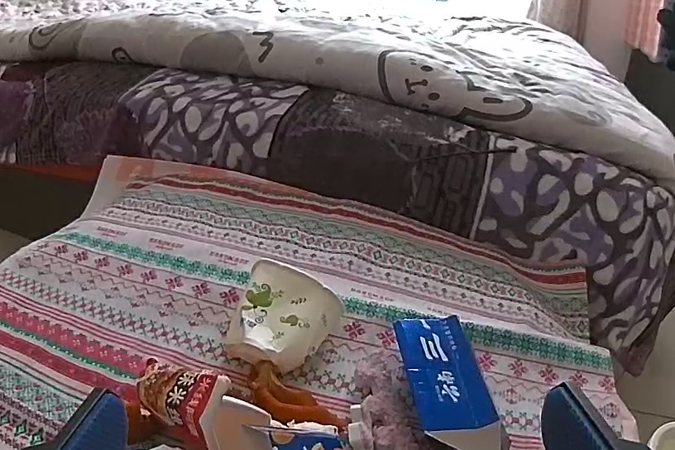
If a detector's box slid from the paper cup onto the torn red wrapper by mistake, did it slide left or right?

Left.

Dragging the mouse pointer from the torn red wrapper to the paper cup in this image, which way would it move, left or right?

Right.

